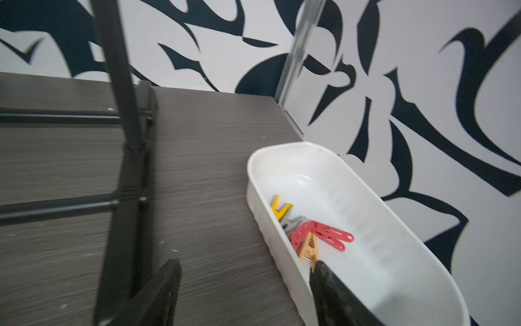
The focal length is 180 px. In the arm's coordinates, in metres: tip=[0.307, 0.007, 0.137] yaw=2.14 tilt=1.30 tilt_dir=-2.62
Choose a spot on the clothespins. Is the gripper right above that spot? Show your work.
Clothespins: at (324, 234)
Spot straight below the gripper: (231, 319)
Error right in the image ≈ 0.122 m
Error up in the image ≈ 0.091 m
Image right, in the arm's axes = (cos(yaw), sin(yaw)) = (cos(2.14), sin(2.14)) = (-0.539, 0.842)
Image up, in the arm's axes = (-sin(yaw), cos(yaw)) = (-0.842, -0.539)
Move = error right · image right + error up · image up = 0.122 · (-0.539, 0.842) + 0.091 · (-0.842, -0.539) = (-0.142, 0.054) m
Goal = tip + move = (0.307, 0.007) + (-0.142, 0.054) = (0.165, 0.061) m
Length of the move = √((-0.142)² + 0.054²) = 0.152 m
Lined up (within 0.02 m)? 0.152 ≥ 0.02, so no
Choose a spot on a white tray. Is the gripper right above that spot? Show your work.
White tray: at (366, 197)
Spot straight below the gripper: (231, 319)
Error right in the image ≈ 0.185 m
Error up in the image ≈ 0.132 m
Image right, in the arm's axes = (cos(yaw), sin(yaw)) = (cos(2.14), sin(2.14)) = (-0.539, 0.842)
Image up, in the arm's axes = (-sin(yaw), cos(yaw)) = (-0.842, -0.539)
Move = error right · image right + error up · image up = 0.185 · (-0.539, 0.842) + 0.132 · (-0.842, -0.539) = (-0.211, 0.085) m
Goal = tip + move = (0.307, 0.007) + (-0.211, 0.085) = (0.096, 0.092) m
Length of the move = √((-0.211)² + 0.085²) = 0.227 m
Lined up (within 0.02 m)? 0.227 ≥ 0.02, so no
